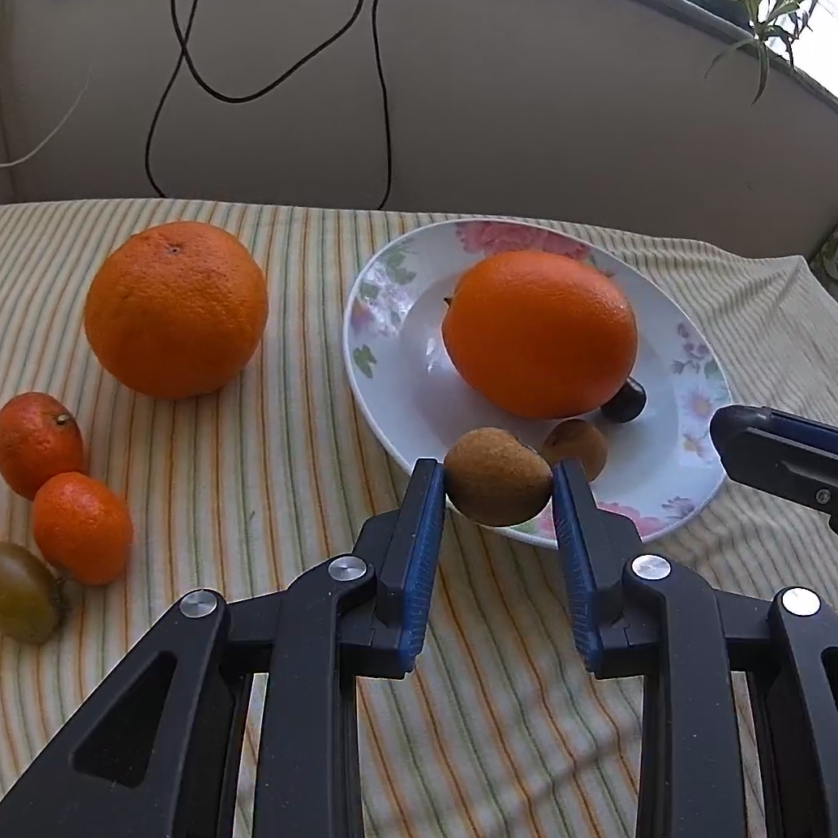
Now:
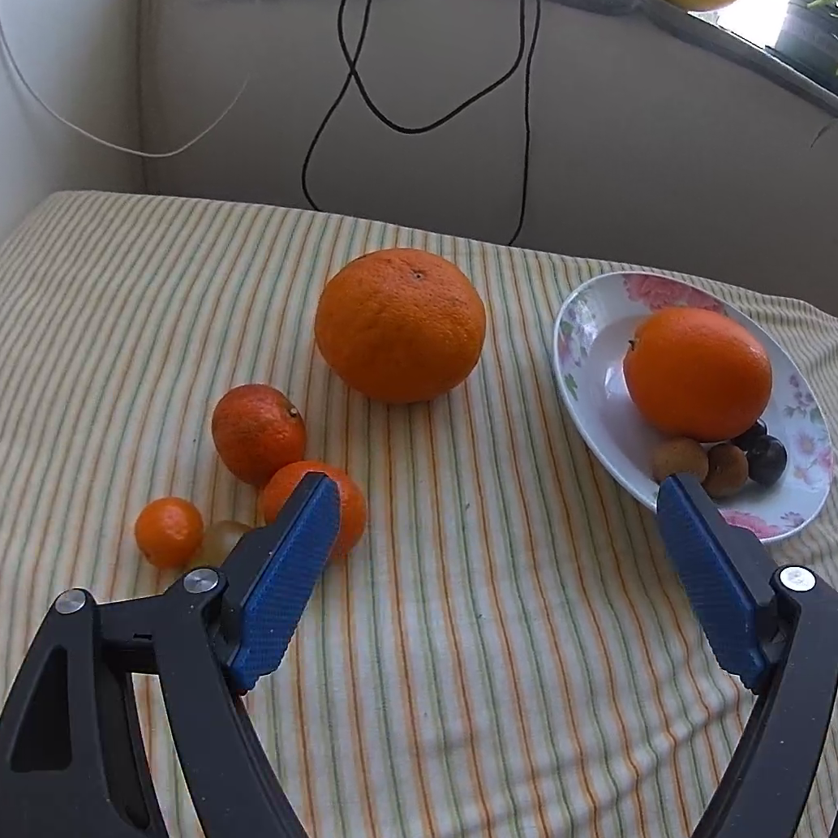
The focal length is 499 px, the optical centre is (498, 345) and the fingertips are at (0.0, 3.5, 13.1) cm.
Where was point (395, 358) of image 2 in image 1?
[145, 346]
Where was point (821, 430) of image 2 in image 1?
[719, 387]
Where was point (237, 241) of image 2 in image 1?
[56, 240]
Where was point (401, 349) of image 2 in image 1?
[149, 335]
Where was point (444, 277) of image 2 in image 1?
[204, 247]
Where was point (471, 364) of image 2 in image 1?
[246, 344]
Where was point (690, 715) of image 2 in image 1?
[550, 765]
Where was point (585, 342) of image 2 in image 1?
[398, 306]
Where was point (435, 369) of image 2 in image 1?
[194, 354]
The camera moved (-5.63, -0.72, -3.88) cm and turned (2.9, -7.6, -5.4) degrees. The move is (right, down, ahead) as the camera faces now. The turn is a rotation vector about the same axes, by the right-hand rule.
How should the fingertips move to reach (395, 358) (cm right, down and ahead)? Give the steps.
Same point in image 1: (145, 346)
Lens distortion: too large to triangulate
Depth ≈ 18.6 cm
Right of the camera = (x − centre x) × depth / focal length = (395 − 498) × 18.6 / 499 = -3.8 cm
Down from the camera = (y − centre y) × depth / focal length = (358 − 345) × 18.6 / 499 = 0.5 cm
From the fingertips = (right, down, depth) − fingertips = (-3.8, 0.5, 18.6) − (0.0, 3.5, 13.1) = (-3.8, -3.0, 5.5) cm
If I closed now, would that point be between the fingertips? no
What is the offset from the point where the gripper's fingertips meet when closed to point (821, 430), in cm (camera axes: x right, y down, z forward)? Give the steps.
Same point in image 1: (719, 387)
Lens distortion: too large to triangulate
Depth ≈ 24.2 cm
Right of the camera ≈ 18.7 cm
Down from the camera ≈ 4.9 cm
From the fingertips = (right, down, depth) − fingertips = (18.7, 4.9, 24.2) − (0.0, 3.5, 13.1) = (18.7, 1.4, 11.1) cm
If I closed now, would that point be between the fingertips? no
